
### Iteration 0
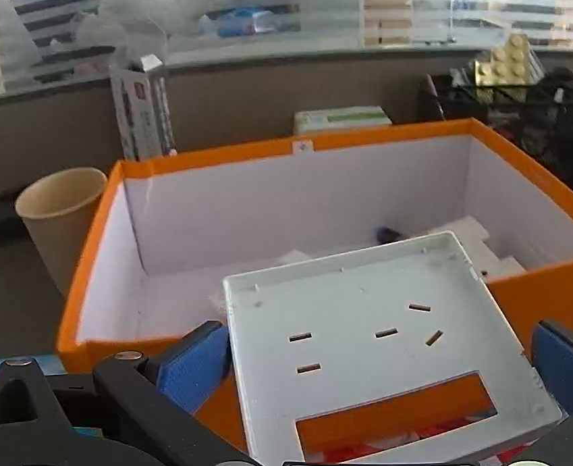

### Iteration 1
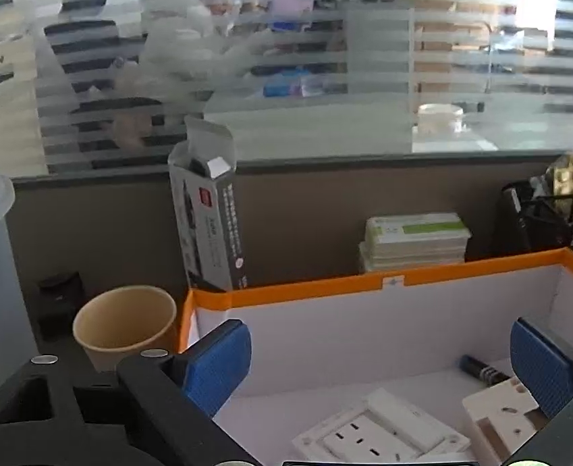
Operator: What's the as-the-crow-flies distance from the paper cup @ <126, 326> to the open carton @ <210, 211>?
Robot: 12.1 centimetres
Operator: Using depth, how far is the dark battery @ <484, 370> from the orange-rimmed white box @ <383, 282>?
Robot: 11.6 centimetres
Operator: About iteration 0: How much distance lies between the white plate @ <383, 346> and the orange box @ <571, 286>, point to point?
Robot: 12.9 centimetres
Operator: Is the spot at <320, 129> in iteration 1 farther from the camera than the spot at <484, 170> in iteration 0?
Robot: Yes
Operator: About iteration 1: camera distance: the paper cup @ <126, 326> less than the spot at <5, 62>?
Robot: Yes
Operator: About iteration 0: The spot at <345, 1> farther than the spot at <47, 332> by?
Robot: 10.9 centimetres
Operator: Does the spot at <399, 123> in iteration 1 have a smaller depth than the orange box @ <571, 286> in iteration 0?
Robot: No
